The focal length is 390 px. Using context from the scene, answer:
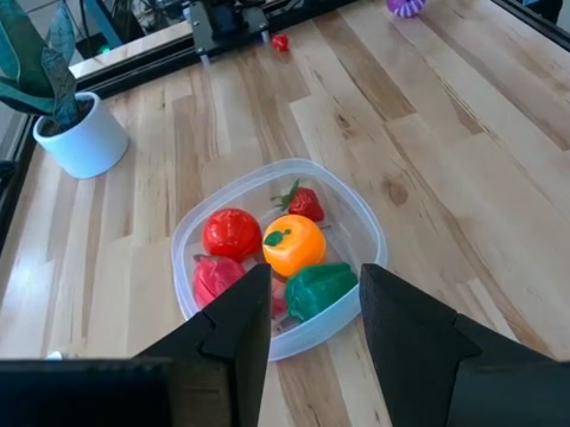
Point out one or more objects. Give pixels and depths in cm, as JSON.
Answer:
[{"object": "tupperware", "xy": [362, 231], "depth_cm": 35.5}, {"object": "produce", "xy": [293, 242], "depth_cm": 29.2}]

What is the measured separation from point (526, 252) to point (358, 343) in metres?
0.153

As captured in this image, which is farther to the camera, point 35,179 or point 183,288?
point 35,179

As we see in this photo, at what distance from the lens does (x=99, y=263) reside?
0.426 meters

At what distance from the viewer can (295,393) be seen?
28.5 centimetres

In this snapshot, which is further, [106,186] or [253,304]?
[106,186]

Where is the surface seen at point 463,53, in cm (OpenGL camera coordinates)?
(22.4, 20.0, -47.8)

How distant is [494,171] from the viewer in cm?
35.8

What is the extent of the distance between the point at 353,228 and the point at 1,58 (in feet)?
1.346

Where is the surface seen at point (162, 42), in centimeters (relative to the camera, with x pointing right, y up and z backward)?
(-22.9, 32.0, -71.8)

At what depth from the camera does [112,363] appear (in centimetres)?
3.5

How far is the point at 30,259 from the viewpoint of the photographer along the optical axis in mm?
462

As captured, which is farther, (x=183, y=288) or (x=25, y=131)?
(x=25, y=131)

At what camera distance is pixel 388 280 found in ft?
0.306

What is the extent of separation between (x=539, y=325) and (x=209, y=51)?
0.583 meters

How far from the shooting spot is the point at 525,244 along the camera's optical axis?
30.7cm

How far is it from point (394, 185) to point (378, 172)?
0.99 inches

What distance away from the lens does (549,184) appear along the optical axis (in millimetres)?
334
